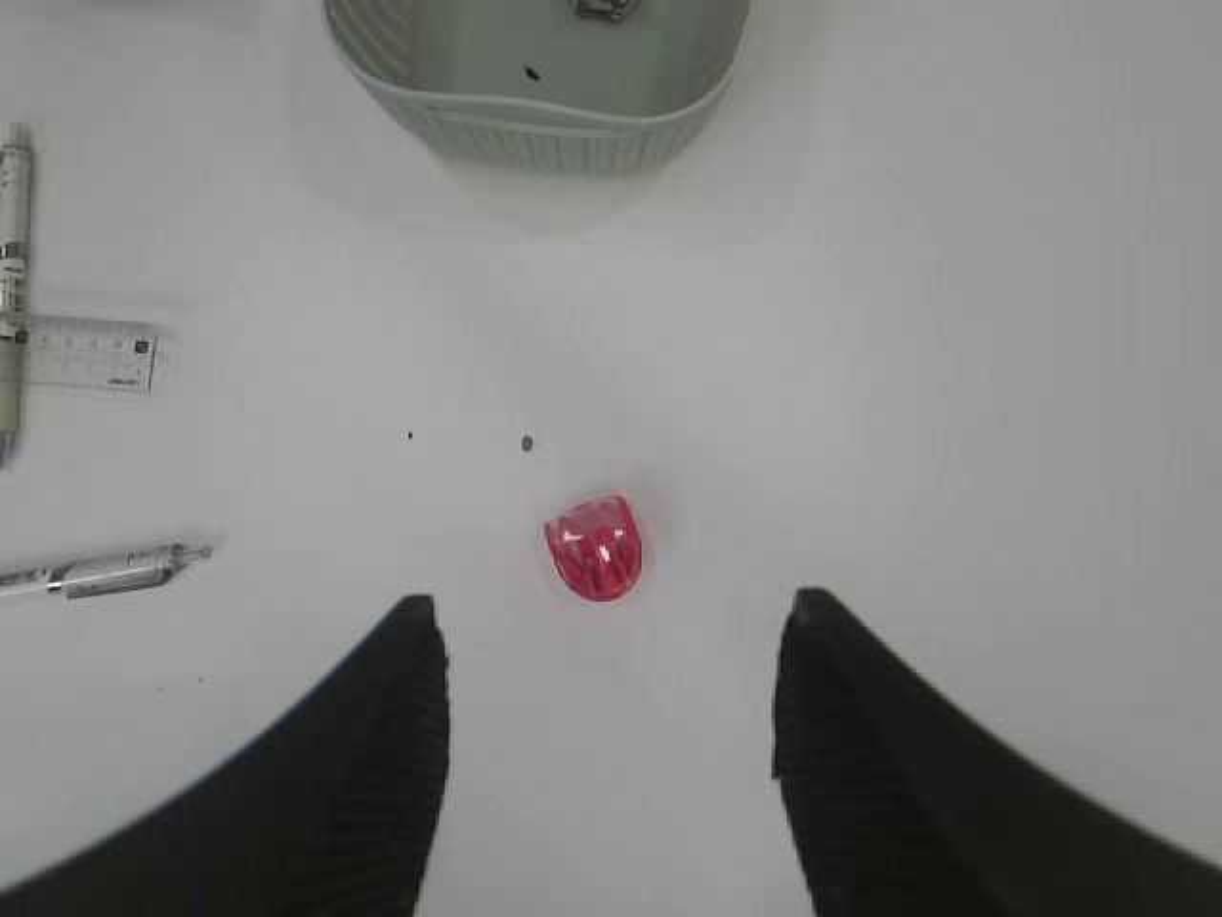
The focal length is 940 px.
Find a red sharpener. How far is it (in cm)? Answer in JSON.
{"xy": [594, 547], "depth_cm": 38.1}
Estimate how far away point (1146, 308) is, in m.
0.409
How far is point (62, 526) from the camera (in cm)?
39.6
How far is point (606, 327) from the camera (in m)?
0.407
